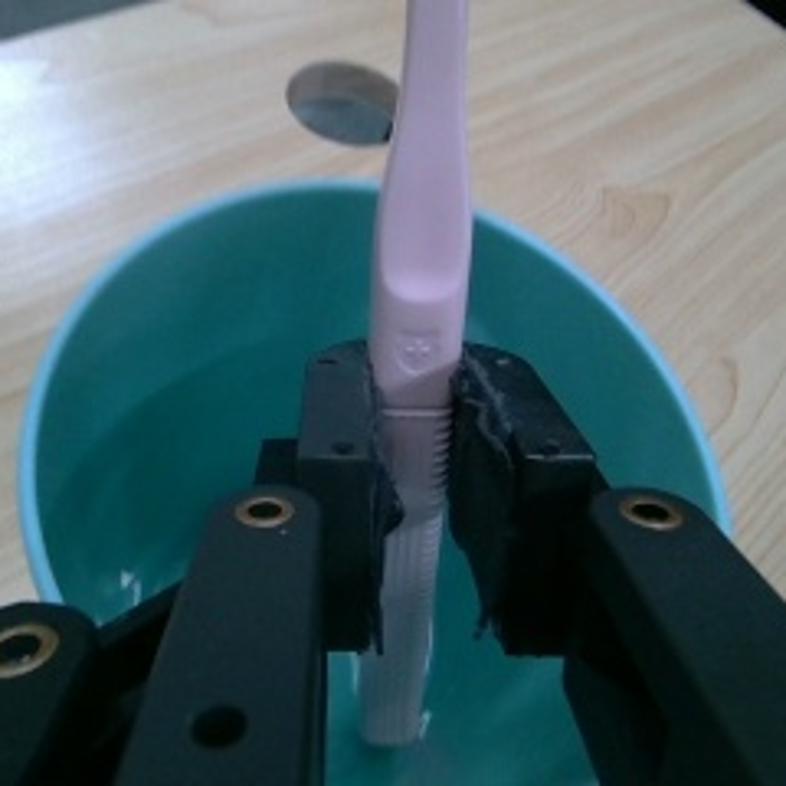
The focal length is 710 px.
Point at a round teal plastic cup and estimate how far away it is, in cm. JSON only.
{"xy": [230, 293], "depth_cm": 12.3}
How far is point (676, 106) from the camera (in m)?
0.325
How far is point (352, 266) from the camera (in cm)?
11.7
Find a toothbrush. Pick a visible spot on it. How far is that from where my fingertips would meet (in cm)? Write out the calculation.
Where the fingertips would meet: pixel (404, 406), depth ≈ 11.2 cm
Toothbrush: pixel (420, 280), depth ≈ 9.5 cm
Forward = object depth - fingertip depth = 9.5 - 11.2 = -1.7 cm
Right of the fingertips ≈ 0.1 cm
Down from the fingertips ≈ -1.7 cm
Straight-line distance = √(forward² + right² + down²) = √((-1.7)² + 0.1² + (-1.7)²) = 2.4 cm
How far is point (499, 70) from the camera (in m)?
0.312
